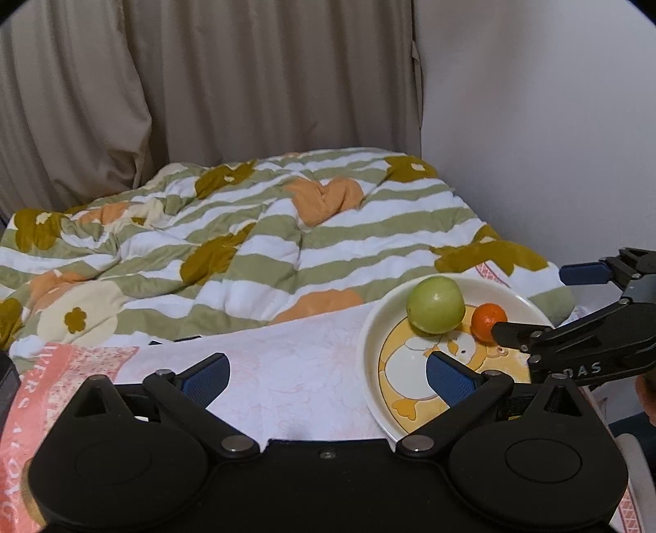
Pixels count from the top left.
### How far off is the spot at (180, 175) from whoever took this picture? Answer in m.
1.007 m

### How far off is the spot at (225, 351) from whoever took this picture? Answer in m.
0.302 m

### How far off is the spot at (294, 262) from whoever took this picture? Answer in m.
0.665 m

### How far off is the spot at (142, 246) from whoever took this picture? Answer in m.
0.718 m

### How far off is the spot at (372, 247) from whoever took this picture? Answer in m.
0.694 m

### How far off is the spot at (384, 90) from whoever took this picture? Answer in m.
1.126 m

